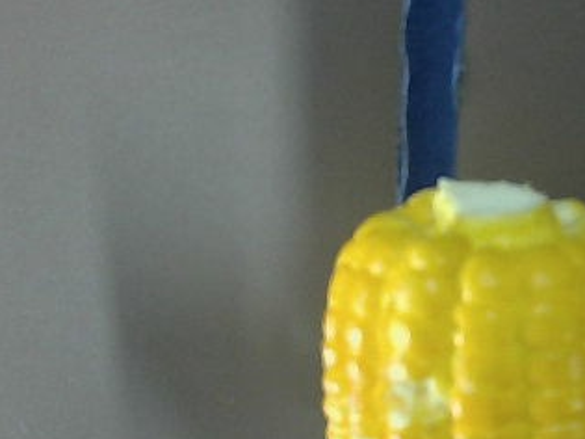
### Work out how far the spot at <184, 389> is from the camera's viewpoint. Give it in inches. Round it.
It's roughly 6 inches from the lens.

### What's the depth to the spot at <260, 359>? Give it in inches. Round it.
Roughly 6 inches.

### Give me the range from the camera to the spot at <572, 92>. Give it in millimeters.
141 millimeters or so.

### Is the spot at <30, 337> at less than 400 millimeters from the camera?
yes

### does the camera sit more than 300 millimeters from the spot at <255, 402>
no

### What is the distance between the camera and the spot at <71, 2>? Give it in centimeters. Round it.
Looks like 15 centimeters.

